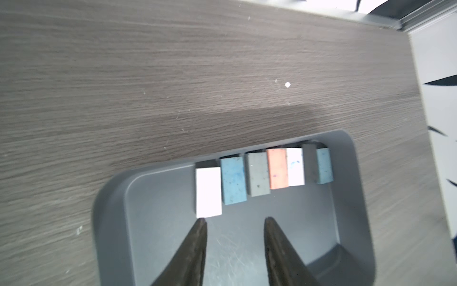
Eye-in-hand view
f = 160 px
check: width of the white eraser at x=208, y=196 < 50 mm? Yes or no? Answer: yes
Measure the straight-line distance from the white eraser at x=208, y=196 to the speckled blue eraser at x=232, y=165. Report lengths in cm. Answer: roughly 3.7 cm
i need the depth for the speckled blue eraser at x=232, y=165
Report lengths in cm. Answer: Approximately 16.7 cm.
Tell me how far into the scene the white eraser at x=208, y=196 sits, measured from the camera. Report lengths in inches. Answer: About 6.1 in from the camera.
